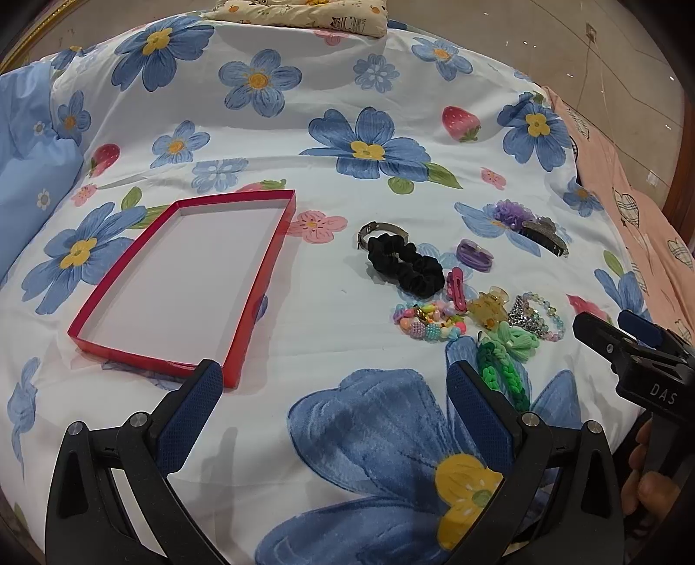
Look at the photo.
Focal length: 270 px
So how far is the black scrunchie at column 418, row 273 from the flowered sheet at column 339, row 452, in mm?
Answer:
Just about 180 mm.
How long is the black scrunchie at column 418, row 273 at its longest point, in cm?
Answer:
I'd put the black scrunchie at column 418, row 273 at 9.1 cm.
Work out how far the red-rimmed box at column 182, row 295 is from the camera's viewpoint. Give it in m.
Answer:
That's 0.252 m.
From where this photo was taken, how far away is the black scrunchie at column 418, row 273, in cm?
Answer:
Somewhere near 25.6 cm.
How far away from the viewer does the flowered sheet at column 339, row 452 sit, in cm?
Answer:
Maybe 14.3 cm.
